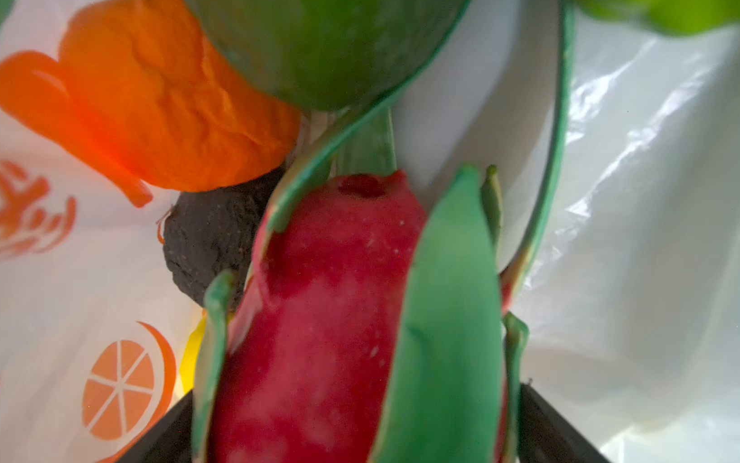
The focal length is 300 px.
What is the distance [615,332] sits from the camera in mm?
118

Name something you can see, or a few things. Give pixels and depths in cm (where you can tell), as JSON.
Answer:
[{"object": "dragon fruit", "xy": [318, 340]}, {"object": "large green fruit", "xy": [318, 25]}, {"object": "dark avocado", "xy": [211, 242], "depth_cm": 12.9}]

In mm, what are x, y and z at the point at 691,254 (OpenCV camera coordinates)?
(101, 7, 97)

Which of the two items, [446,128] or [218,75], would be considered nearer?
[218,75]

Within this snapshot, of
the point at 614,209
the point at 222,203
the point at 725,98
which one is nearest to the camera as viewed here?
the point at 725,98

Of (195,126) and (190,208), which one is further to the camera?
(190,208)

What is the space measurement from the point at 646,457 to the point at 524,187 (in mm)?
130

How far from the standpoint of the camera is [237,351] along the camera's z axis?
0.252ft

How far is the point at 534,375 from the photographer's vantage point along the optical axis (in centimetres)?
14.3

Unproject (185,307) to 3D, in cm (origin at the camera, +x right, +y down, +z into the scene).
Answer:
(-10.0, 3.8, 16.4)

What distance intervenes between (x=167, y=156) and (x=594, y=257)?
0.483ft

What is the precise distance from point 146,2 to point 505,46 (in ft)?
0.340

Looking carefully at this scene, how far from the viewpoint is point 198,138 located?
9.2 cm

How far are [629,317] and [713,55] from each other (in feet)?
0.265

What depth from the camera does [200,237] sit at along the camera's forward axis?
0.427 feet

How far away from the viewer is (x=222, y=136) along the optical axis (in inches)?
3.68

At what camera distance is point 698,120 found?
0.270ft

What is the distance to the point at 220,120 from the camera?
0.299ft
